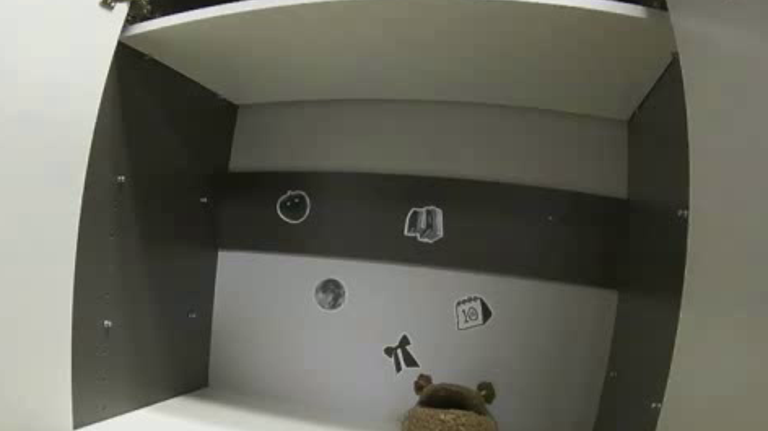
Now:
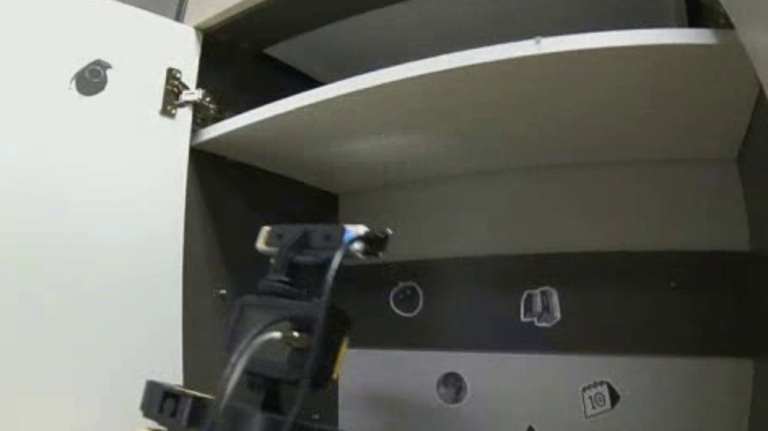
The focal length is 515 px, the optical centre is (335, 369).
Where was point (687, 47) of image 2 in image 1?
[619, 17]
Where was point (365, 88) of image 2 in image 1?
[308, 3]
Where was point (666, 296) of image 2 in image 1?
[545, 228]
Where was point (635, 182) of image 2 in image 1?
[531, 127]
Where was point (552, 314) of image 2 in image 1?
[435, 232]
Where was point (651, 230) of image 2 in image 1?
[539, 169]
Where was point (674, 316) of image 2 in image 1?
[550, 246]
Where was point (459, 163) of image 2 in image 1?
[367, 88]
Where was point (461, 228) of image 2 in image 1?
[356, 148]
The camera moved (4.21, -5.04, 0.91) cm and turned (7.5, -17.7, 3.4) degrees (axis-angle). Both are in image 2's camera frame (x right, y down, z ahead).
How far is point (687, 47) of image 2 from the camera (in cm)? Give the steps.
Match in image 1: (619, 17)
Lens distortion: too large to triangulate
Depth ≈ 21.6 cm
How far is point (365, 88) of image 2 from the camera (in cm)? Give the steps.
Match in image 1: (308, 3)
Lens distortion: too large to triangulate
Depth ≈ 35.2 cm
